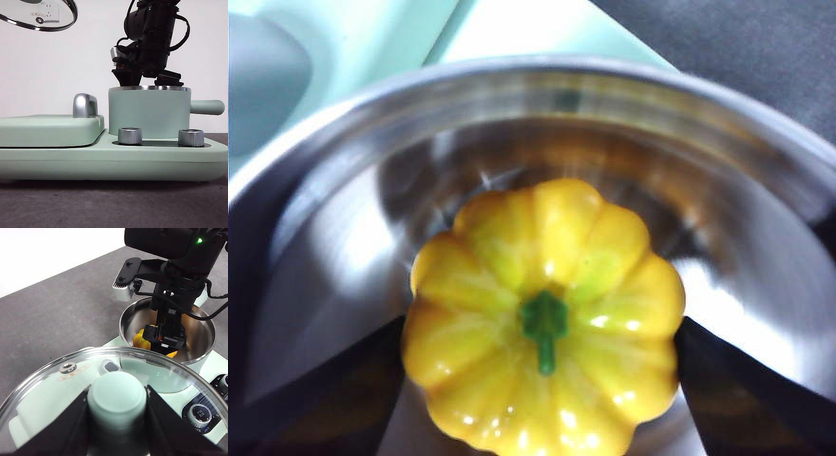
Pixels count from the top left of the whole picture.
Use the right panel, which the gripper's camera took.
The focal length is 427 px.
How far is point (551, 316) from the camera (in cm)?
10.4
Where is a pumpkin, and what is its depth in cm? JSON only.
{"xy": [546, 314], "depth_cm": 10.4}
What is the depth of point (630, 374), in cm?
10.4
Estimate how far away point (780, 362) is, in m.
0.157
